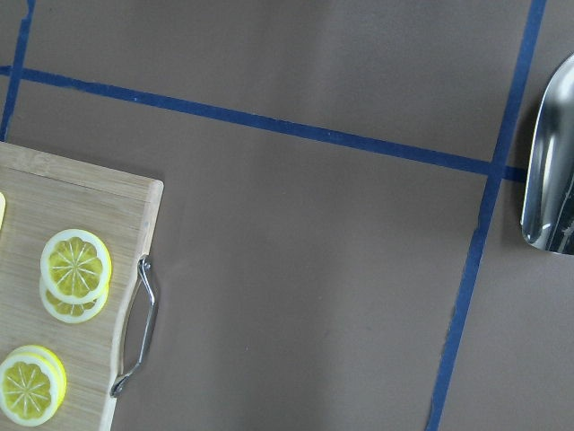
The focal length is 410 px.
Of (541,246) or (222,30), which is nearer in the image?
(541,246)

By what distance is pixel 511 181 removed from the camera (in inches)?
11.98

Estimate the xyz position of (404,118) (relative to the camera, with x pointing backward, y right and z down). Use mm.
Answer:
(-313, 87, -72)

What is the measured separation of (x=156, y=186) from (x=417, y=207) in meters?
0.204

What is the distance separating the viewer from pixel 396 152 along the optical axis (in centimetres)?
31.4

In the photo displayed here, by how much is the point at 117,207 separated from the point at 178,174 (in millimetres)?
54

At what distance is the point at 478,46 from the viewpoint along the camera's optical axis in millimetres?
305

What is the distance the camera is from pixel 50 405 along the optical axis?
33.0cm

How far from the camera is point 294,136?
32.4 cm

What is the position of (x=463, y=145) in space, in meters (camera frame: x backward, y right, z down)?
(-0.308, 0.130, -0.051)

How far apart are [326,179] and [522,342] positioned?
18.9 cm

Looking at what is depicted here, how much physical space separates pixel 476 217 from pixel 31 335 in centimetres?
36.3

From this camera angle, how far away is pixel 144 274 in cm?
33.1

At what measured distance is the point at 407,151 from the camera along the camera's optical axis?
1.028ft

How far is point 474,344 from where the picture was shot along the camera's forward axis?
310 mm

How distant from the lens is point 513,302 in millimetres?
306

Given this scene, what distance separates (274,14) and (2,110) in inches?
9.77

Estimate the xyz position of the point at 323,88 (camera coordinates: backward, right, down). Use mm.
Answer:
(-320, 27, -97)

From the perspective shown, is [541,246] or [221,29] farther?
[221,29]

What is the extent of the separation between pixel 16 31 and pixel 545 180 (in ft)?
1.433
